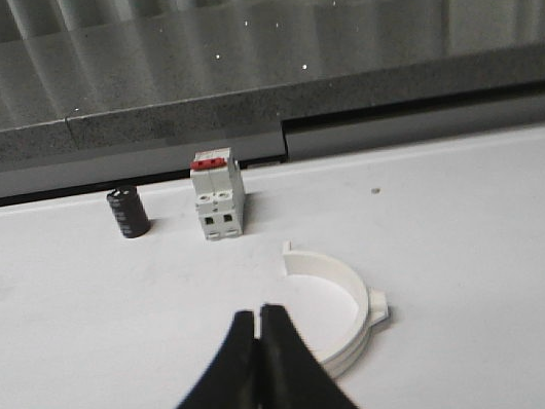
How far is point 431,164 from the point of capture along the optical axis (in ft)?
1.696

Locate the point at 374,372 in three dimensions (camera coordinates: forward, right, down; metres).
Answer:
(0.315, 0.063, 0.104)

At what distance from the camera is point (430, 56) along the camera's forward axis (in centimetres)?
51.4

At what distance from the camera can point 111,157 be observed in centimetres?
58.4

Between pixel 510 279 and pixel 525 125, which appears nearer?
pixel 510 279

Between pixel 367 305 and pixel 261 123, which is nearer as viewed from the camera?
pixel 367 305

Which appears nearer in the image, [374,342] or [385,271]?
[374,342]

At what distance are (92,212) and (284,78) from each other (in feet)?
0.845

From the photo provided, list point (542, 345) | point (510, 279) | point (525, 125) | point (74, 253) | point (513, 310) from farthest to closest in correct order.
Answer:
1. point (525, 125)
2. point (74, 253)
3. point (510, 279)
4. point (513, 310)
5. point (542, 345)

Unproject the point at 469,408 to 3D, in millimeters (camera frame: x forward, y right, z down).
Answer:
(284, 108, 112)

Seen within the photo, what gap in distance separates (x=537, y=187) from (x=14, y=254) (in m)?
0.502

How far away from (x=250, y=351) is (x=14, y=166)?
0.594 m

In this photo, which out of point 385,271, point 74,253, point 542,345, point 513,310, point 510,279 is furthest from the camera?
point 74,253

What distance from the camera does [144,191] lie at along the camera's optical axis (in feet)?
1.905

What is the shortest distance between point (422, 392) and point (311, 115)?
1.117ft

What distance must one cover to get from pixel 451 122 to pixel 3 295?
0.479 metres

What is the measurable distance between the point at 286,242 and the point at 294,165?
16.8 centimetres

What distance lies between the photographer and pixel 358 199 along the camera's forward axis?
485 millimetres

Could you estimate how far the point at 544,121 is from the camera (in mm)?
552

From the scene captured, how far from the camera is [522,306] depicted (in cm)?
33.9

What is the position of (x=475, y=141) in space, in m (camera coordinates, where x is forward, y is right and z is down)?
(0.543, 0.213, -0.066)

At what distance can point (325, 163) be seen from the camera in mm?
560

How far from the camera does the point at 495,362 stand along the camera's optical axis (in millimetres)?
306
